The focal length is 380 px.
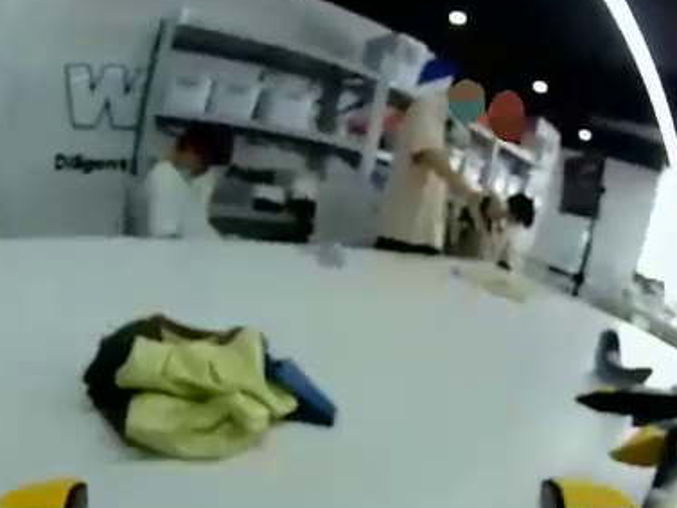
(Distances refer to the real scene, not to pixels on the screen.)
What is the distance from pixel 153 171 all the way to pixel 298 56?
4.809 ft

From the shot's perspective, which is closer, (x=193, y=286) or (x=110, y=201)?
(x=193, y=286)

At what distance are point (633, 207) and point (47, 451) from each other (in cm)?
564.1

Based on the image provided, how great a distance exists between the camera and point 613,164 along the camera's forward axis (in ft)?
13.862

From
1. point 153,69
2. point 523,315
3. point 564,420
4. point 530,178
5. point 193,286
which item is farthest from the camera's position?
point 530,178

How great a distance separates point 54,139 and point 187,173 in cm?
136.5

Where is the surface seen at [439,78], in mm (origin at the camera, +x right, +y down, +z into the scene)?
(1090, -1935, 3740)

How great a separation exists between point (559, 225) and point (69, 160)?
17.058 feet

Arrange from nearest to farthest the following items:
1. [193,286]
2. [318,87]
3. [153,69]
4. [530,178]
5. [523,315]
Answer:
[193,286]
[523,315]
[153,69]
[318,87]
[530,178]

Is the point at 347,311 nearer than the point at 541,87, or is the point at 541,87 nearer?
the point at 347,311

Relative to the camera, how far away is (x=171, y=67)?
91.87 inches

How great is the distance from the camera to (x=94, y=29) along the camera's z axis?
6.262 ft

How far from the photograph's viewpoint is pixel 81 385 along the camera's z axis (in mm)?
336

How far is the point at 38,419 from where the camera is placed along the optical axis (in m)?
0.261

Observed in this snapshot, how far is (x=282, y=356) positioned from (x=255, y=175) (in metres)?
2.610

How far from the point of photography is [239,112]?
2.178 m

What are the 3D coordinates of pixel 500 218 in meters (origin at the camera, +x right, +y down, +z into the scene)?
(0.599, -0.150, 1.334)

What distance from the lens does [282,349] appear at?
54.0 centimetres

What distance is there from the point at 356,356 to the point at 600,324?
1.229 meters

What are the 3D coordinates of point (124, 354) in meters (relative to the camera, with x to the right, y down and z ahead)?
(-0.211, 0.093, 0.325)

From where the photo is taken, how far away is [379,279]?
1.083 meters

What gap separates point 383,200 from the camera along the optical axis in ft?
5.688
